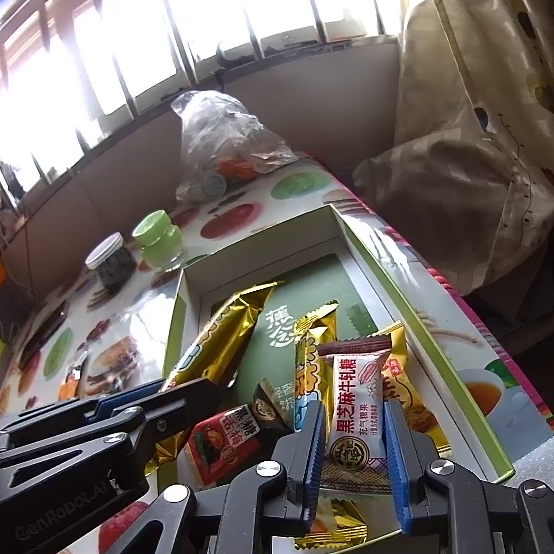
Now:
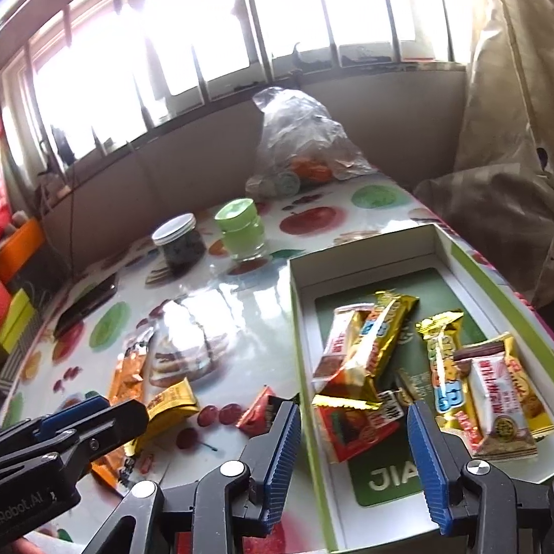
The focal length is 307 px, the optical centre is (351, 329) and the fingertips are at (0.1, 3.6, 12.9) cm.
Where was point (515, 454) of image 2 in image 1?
[364, 488]
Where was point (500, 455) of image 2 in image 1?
[343, 485]
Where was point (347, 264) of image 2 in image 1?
[244, 262]
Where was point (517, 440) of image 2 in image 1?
[367, 470]
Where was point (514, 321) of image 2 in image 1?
[399, 308]
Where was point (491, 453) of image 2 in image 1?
[330, 480]
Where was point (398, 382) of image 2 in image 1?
[258, 393]
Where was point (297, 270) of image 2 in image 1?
[192, 277]
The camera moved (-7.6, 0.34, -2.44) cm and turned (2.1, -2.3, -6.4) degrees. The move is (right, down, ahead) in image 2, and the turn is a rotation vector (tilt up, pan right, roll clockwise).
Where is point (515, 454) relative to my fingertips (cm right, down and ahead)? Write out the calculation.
In image 1: (364, 488)
Lens distortion: too large to triangulate
Depth by eye ≈ 12.6 cm
Right of the camera ≈ 8.1 cm
Down from the camera ≈ 6.2 cm
From the fingertips = (right, down, depth) - fingertips = (8.1, 6.2, 12.6) - (0.1, 3.6, 12.9) = (8.0, 2.6, -0.3) cm
Between the fingers? no
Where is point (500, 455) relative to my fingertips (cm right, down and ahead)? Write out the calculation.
In image 1: (343, 485)
Lens distortion: too large to triangulate
Depth by eye ≈ 12.9 cm
Right of the camera ≈ 7.3 cm
Down from the camera ≈ 6.2 cm
From the fingertips = (right, down, depth) - fingertips = (7.3, 6.2, 12.9) - (0.1, 3.6, 12.9) = (7.2, 2.6, 0.0) cm
Between the fingers? no
